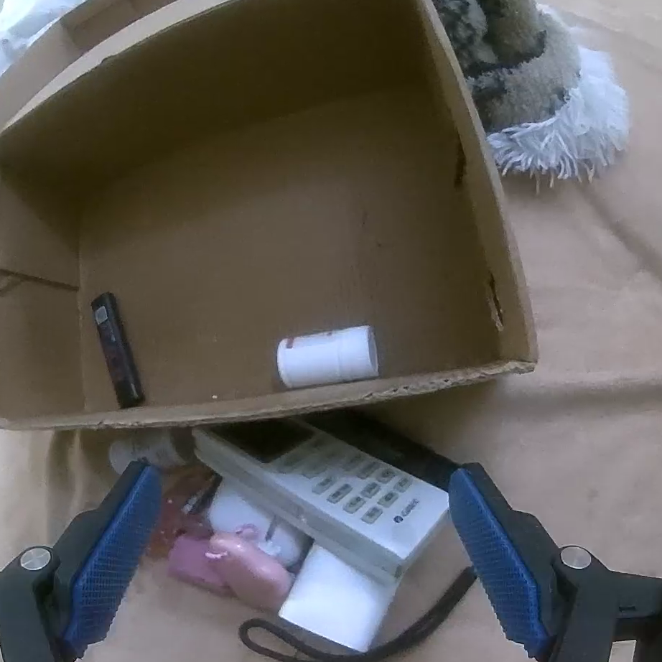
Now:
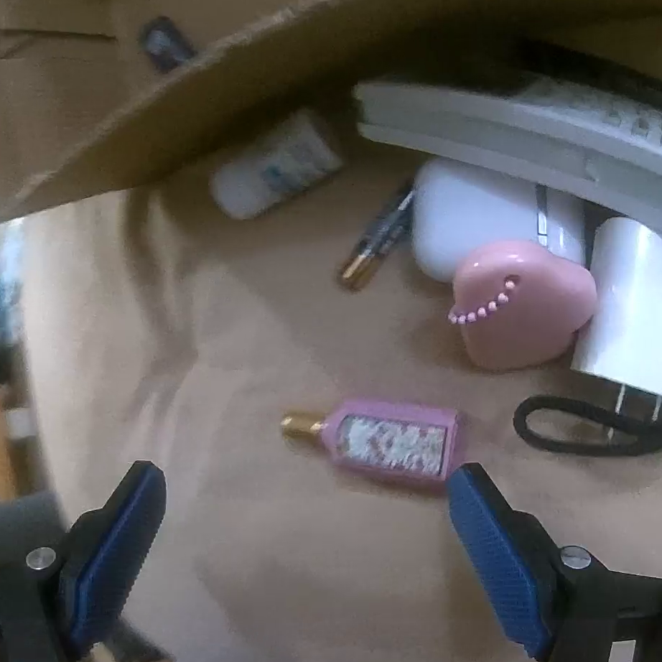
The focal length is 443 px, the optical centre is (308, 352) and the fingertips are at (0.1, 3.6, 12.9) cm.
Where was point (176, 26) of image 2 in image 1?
[118, 307]
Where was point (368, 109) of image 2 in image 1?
[198, 443]
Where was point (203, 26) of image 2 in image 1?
[135, 319]
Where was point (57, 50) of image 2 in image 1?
[36, 294]
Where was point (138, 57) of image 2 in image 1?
[89, 323]
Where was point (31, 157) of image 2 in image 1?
[4, 398]
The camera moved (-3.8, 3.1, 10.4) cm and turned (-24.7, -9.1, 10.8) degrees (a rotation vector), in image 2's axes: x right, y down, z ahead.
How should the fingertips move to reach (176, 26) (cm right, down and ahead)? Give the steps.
Same point in image 1: (118, 307)
Lens distortion: too large to triangulate
Depth by eye ≈ 17.2 cm
Right of the camera ≈ -6.7 cm
Down from the camera ≈ -16.6 cm
From the fingertips = (right, down, depth) - fingertips = (-6.7, -16.6, 17.2) - (0.1, 3.6, 12.9) = (-6.8, -20.2, 4.3) cm
Between the fingers? no
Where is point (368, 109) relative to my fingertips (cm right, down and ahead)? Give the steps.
Same point in image 1: (198, 443)
Lens distortion: too large to triangulate
Depth by eye ≈ 12.0 cm
Right of the camera ≈ 1.8 cm
Down from the camera ≈ -7.5 cm
From the fingertips = (right, down, depth) - fingertips = (1.8, -7.5, 12.0) - (0.1, 3.6, 12.9) = (1.7, -11.1, -0.9) cm
Between the fingers? no
